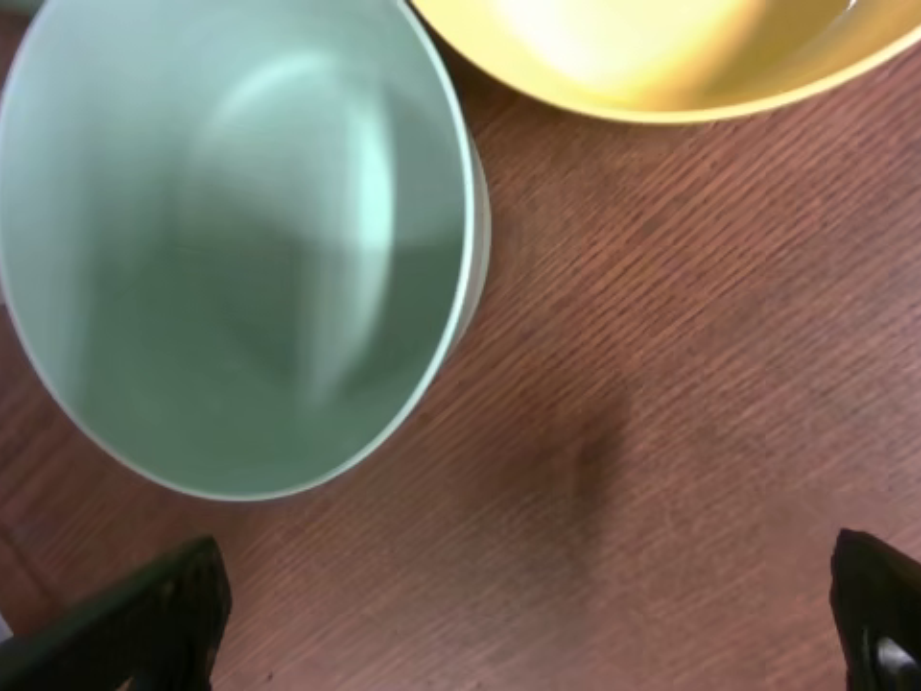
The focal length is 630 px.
Q1. Does the yellow bowl at (641, 60) lie closer than 11 inches to the tips of the claw? Return a boolean.
A1. True

Q2. From the wrist camera view, is the mint green bowl at (240, 217) on the gripper's left side? Return a boolean.
A2. True

Q3. Question for the scene: gripper goes 7.8 inches ahead in its facing direction — is the mint green bowl at (240, 217) still beyond it? Return a boolean.
A3. False

